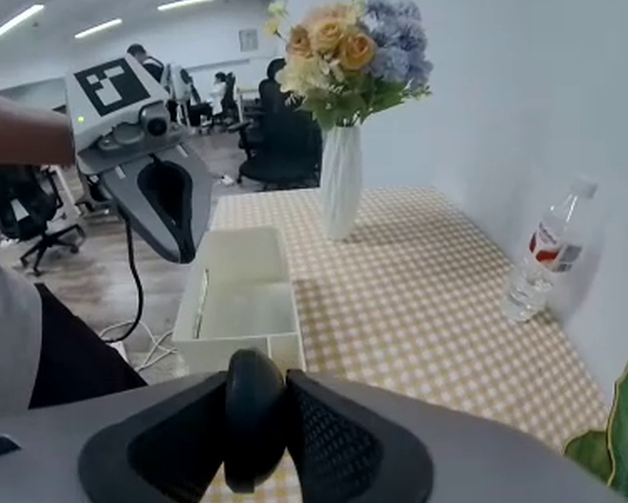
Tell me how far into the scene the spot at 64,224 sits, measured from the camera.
174.4cm
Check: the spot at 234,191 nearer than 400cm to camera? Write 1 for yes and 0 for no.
1
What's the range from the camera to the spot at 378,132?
102.0cm
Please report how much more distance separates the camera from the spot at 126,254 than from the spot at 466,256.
108.0cm
